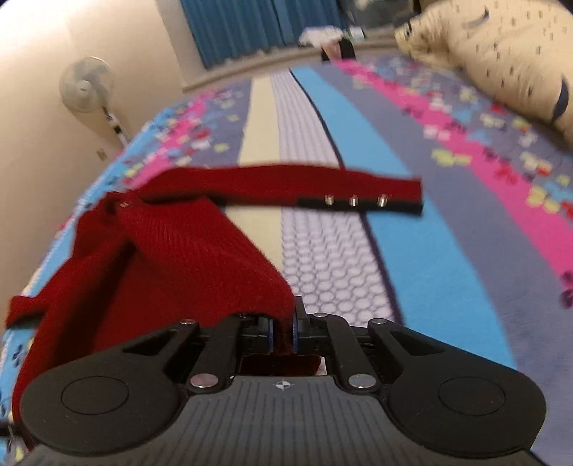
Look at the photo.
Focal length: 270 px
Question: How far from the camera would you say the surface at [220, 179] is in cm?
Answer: 43.9

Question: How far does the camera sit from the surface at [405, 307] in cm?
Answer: 24.0

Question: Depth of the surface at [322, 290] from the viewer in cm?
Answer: 28.0

